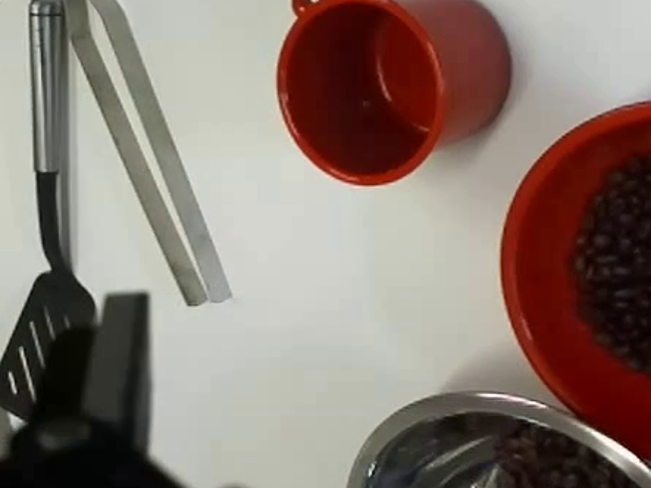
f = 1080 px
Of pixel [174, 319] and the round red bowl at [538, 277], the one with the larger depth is pixel [174, 319].
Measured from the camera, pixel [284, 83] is 53.5 centimetres away.
